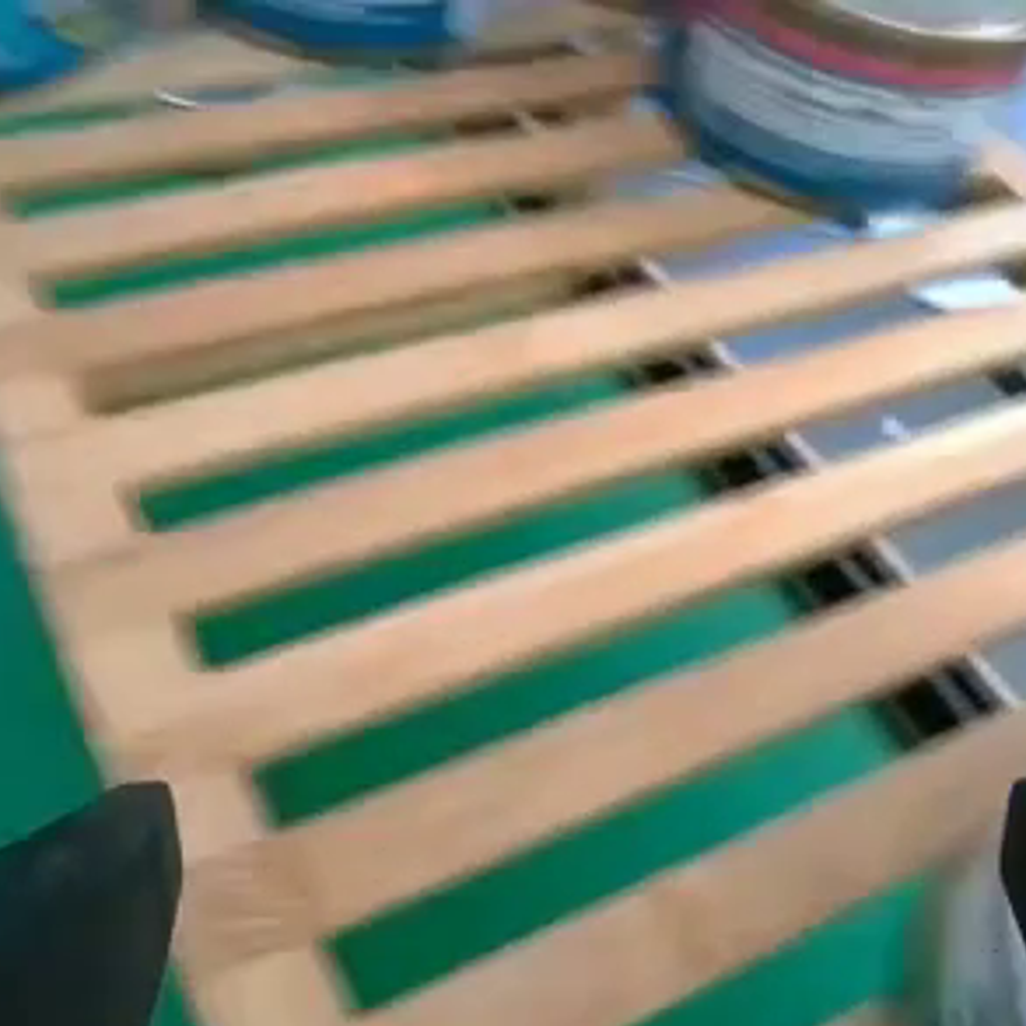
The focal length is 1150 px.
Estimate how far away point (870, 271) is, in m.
0.244
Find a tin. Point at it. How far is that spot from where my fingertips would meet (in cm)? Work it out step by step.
Where the fingertips would meet: at (600, 830), depth ≈ 10.9 cm
Tin: at (831, 92), depth ≈ 22.9 cm
Ahead = object depth - fingertip depth = 22.9 - 10.9 = 12.0 cm
Right of the fingertips ≈ 5.8 cm
Down from the fingertips ≈ -12.8 cm
Straight-line distance = √(ahead² + right² + down²) = √(12.0² + 5.8² + (-12.8)²) = 18.5 cm
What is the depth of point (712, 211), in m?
0.248
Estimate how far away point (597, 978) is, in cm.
14.9
